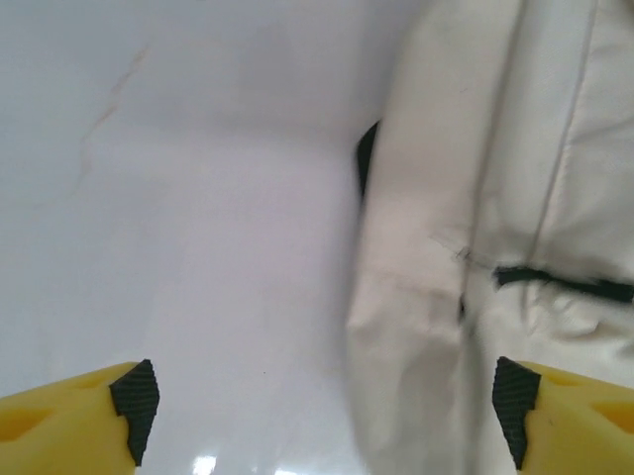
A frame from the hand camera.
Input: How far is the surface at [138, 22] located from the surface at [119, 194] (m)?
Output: approximately 0.108m
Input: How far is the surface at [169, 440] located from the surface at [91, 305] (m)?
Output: approximately 0.094m
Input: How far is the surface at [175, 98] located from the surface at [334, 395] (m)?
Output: approximately 0.202m
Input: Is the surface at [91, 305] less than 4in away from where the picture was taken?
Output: no
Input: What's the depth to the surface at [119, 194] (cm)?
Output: approximately 23.6cm
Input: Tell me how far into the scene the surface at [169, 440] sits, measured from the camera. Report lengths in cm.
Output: approximately 22.8cm
